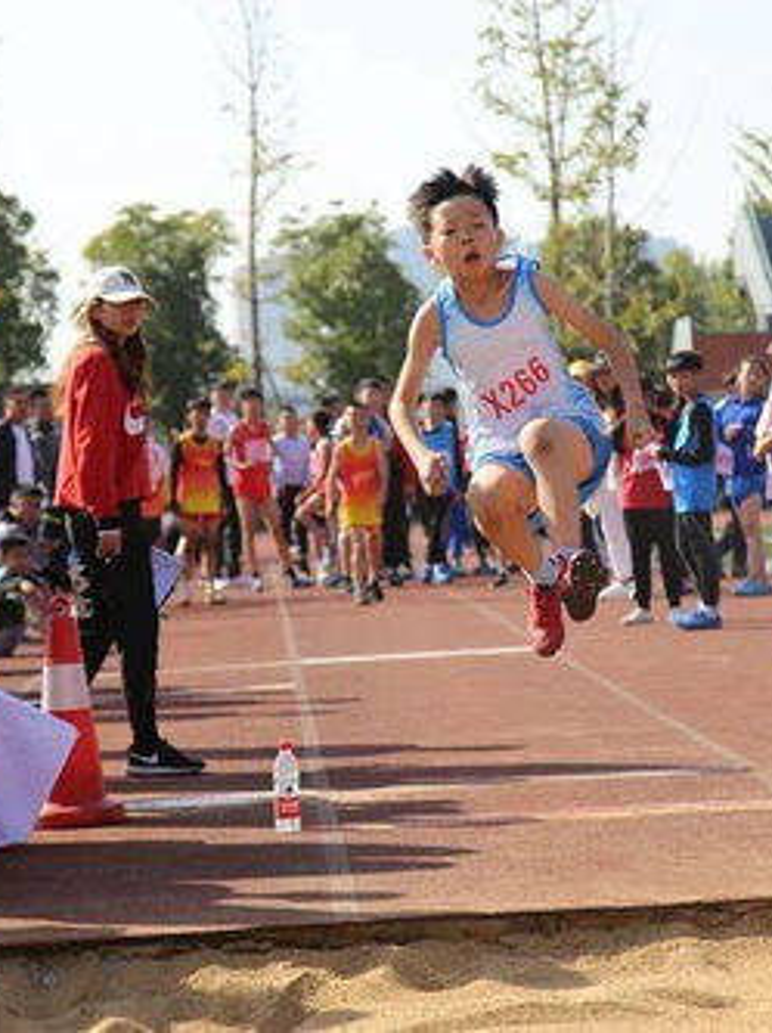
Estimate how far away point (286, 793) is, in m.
8.617
